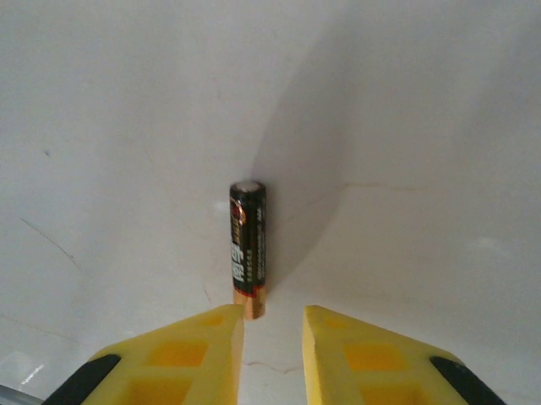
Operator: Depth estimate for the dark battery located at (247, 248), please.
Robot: ~9.6cm
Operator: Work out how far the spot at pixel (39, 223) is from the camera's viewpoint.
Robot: ~13.0cm
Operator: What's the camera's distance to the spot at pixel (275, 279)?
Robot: ~10.5cm
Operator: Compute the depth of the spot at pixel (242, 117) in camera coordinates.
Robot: ~8.9cm
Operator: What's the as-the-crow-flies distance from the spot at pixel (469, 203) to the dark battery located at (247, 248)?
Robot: ~5.8cm
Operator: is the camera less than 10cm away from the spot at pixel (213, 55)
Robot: Yep
